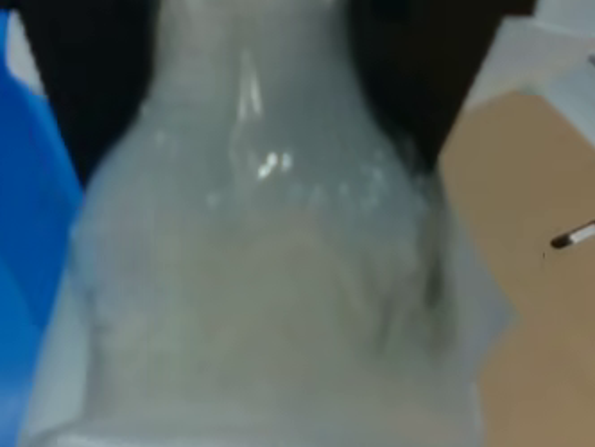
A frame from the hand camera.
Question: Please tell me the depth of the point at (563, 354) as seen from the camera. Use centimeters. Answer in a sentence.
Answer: In this image, the depth of the point at (563, 354) is roughly 38.8 cm.

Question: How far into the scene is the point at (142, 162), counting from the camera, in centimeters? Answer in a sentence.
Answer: The point at (142, 162) is at a depth of 10.3 cm.

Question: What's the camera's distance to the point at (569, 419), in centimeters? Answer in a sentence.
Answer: The distance between the lens and the point at (569, 419) is 37.0 cm.

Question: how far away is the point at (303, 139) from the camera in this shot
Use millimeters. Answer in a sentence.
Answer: The point at (303, 139) has a depth from the camera of 104 mm.

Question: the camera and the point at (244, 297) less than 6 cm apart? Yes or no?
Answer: No

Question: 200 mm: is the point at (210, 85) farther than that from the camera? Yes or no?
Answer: No

